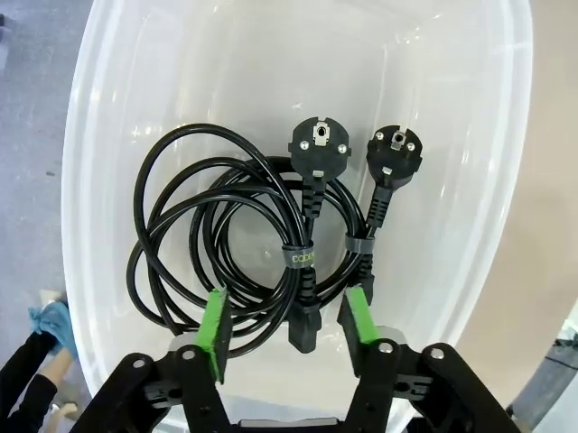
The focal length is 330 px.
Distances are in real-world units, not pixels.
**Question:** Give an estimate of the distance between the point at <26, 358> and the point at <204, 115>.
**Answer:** 138.8 cm.

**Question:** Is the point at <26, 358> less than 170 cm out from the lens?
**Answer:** Yes.

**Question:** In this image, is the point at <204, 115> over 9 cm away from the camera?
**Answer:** Yes.

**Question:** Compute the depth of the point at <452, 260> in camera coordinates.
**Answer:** 17.0 cm.

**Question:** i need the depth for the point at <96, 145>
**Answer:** 13.7 cm.

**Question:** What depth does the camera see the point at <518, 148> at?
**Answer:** 13.4 cm.

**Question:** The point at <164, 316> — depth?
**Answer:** 20.1 cm.

